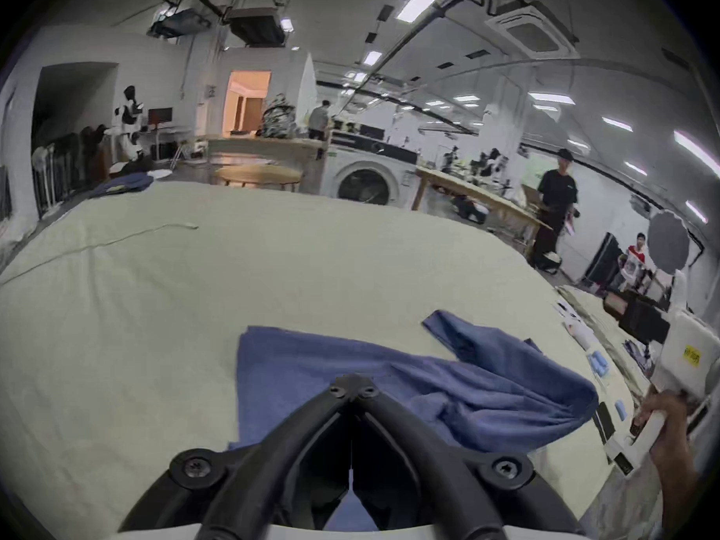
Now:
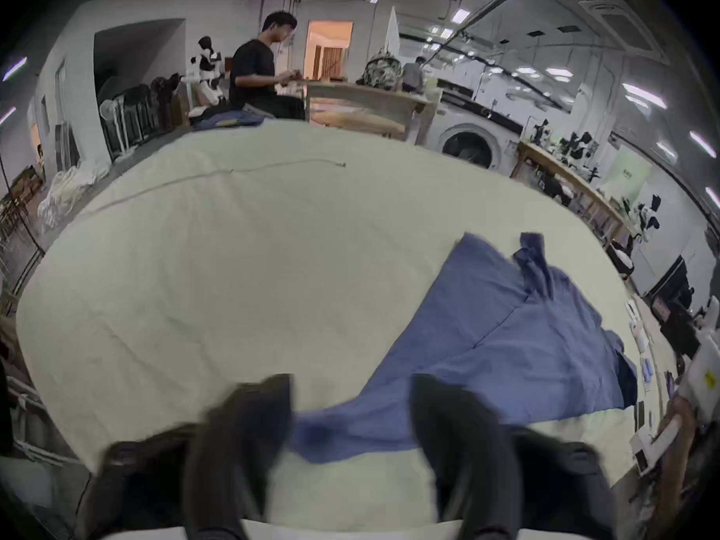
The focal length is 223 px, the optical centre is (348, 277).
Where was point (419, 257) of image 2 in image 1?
[235, 325]
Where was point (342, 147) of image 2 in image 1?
[206, 207]
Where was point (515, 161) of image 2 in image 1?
[416, 191]
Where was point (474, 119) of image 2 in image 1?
[368, 155]
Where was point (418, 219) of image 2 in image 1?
[251, 279]
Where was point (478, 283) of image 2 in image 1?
[310, 346]
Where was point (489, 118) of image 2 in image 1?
[381, 152]
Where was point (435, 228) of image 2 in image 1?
[269, 286]
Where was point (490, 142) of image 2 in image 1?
[385, 176]
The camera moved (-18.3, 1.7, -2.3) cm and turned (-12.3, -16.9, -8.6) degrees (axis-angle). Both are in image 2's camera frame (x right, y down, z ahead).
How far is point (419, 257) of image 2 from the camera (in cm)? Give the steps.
In image 1: (235, 325)
Lens distortion: too large to triangulate
Depth by eye ≈ 34.1 cm
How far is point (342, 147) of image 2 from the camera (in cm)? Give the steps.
In image 1: (206, 207)
Lens distortion: too large to triangulate
Depth by eye ≈ 60.2 cm
